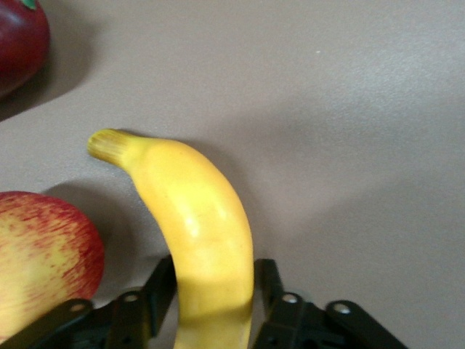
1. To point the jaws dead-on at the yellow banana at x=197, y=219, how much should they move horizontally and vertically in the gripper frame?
left: 0.5 cm, then up: 4.9 cm
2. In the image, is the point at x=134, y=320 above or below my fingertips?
below
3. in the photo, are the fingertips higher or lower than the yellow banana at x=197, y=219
lower
